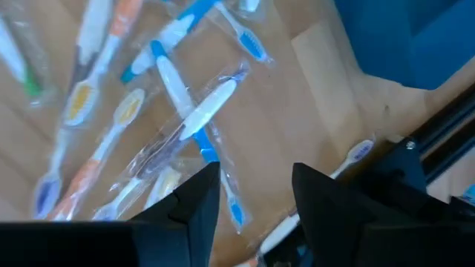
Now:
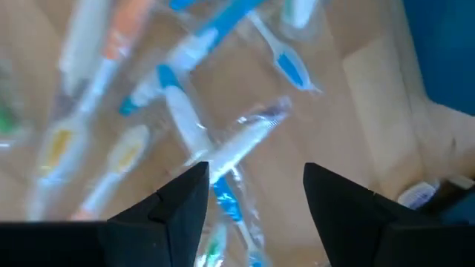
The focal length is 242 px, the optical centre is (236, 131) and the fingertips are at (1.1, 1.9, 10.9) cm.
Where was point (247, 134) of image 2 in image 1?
[220, 92]
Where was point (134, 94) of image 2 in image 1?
[133, 64]
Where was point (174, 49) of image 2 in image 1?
[162, 29]
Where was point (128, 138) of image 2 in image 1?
[129, 98]
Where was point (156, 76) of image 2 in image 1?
[150, 50]
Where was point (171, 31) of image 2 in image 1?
[158, 16]
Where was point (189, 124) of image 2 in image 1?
[175, 86]
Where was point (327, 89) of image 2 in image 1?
[280, 61]
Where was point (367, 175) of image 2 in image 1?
[319, 133]
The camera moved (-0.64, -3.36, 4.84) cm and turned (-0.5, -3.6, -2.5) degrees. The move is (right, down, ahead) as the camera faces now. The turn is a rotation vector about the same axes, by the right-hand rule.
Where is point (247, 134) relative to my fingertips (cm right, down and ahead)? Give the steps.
Same point in image 1: (220, 92)
Lens distortion: small
Without the rotation = (220, 92) rotated by (0.5, 3.6, 2.5) degrees = (237, 90)
Parallax in y = 90 − 134 = -44 px
Pixels from centre = 90 − 131 = -41 px
Depth = (focal length × move down − pixels from centre × move ahead) / parallax = (242 × (-3.36) − (-41) × 4.84) / (-44) = (-813.12 − (-198.44)) / (-44) = -614.68 / (-44) = 14.0 cm
Right of the camera = (x − centre x) × depth / focal length = (247 − 236) × 14.0 / 242 = 0.6 cm
Down from the camera = (y − centre y) × depth / focal length = (134 − 131) × 14.0 / 242 = 0.2 cm
Offset = (right, down, depth) − fingertips = (0.6, 0.2, 14.0) − (1.1, 1.9, 10.9) = (-0.5, -1.7, 3.1) cm
If I closed now, would that point be between the fingertips? no
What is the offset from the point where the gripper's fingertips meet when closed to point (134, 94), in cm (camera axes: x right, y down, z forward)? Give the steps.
Same point in image 1: (133, 64)
Lens distortion: small
Without the rotation = (133, 64) rotated by (0.5, 3.6, 2.5) degrees = (153, 59)
Parallax in y = 59 − 94 = -35 px
Pixels from centre = 59 − 131 = -72 px
Depth = (focal length × move down − pixels from centre × move ahead) / parallax = (242 × (-3.36) − (-72) × 4.84) / (-35) = (-813.12 − (-348.48)) / (-35) = -464.64 / (-35) = 13.3 cm
Right of the camera = (x − centre x) × depth / focal length = (134 − 236) × 13.3 / 242 = -5.6 cm
Down from the camera = (y − centre y) × depth / focal length = (94 − 131) × 13.3 / 242 = -2.0 cm
Offset = (right, down, depth) − fingertips = (-5.6, -2.0, 13.3) − (1.1, 1.9, 10.9) = (-6.7, -3.9, 2.4) cm
If I closed now, would that point be between the fingertips? no
